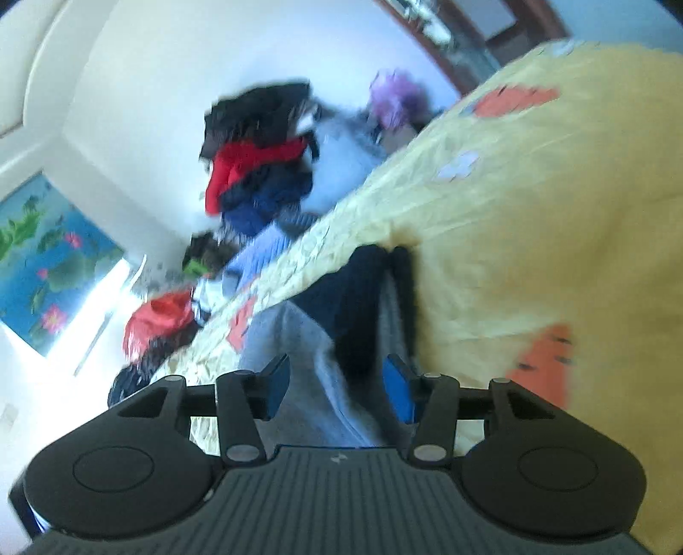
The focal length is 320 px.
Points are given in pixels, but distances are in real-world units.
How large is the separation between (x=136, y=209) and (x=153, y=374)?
250.4cm

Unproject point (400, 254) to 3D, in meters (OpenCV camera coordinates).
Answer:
(0.062, -0.030, 0.307)

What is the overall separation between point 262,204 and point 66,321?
1759 millimetres

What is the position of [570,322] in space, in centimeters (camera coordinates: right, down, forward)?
(13.7, 2.2, 14.8)

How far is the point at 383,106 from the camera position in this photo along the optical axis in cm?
166.3

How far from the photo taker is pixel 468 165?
0.34 metres

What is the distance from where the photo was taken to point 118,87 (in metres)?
1.87

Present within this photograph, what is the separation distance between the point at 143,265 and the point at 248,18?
2056mm

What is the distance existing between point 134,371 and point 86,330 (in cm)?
130.1

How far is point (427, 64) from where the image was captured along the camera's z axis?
1.68 metres

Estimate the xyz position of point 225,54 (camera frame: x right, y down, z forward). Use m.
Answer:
(-0.802, -1.656, 1.735)

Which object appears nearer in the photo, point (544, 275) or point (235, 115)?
point (544, 275)

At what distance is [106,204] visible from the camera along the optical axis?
7.839 feet

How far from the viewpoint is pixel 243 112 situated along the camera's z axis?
5.378 feet

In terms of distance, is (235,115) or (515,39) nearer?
(235,115)

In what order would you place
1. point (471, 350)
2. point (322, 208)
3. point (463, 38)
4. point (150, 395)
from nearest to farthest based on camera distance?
point (150, 395)
point (471, 350)
point (322, 208)
point (463, 38)

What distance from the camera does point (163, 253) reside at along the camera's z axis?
8.781 feet

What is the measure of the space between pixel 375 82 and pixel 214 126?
99.1 cm

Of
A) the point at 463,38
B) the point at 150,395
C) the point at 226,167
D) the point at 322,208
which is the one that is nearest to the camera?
the point at 150,395

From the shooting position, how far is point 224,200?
1.70 meters

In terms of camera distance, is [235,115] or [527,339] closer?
[527,339]

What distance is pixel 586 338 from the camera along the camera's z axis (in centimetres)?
13.4

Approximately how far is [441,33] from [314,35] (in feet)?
7.49
